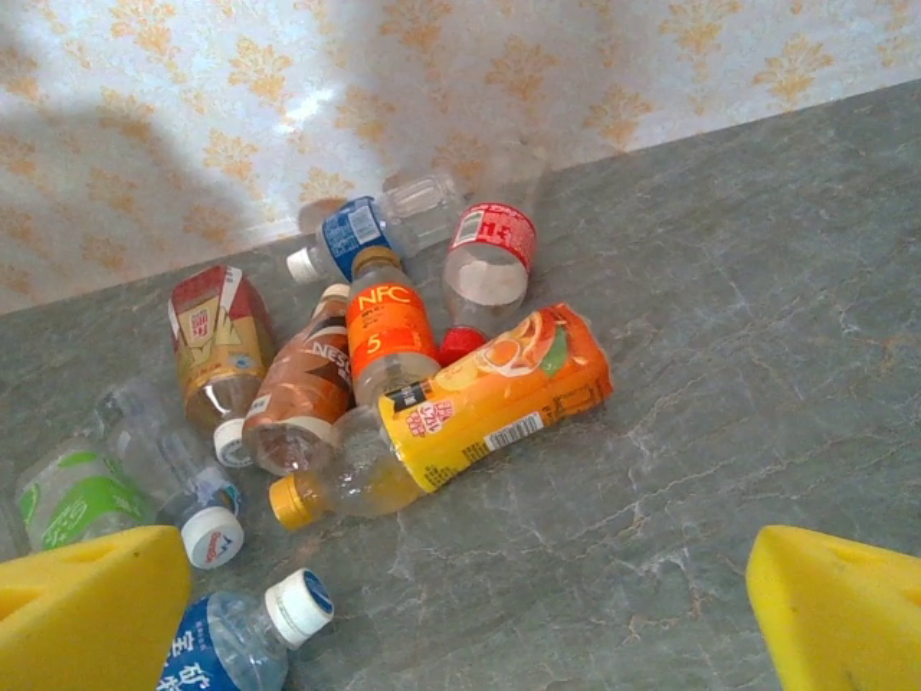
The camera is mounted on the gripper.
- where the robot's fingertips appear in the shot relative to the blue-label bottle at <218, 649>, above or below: above
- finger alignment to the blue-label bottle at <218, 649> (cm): 11.3 to the left, 16.3 down
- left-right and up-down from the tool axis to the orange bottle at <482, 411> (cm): 0.8 to the right, 9.4 down
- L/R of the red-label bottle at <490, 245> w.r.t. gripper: right
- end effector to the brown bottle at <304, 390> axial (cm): 23.1
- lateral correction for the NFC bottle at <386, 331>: left
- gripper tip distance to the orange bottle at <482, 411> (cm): 21.1
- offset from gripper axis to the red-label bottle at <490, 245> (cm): 1.6 to the right, 3.8 down
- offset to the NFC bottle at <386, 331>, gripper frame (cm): 5.1 to the left, 7.9 down, 25.6 forward
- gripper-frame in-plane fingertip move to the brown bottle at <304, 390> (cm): 10.1 to the left, 10.8 down
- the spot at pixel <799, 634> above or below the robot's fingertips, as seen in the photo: below
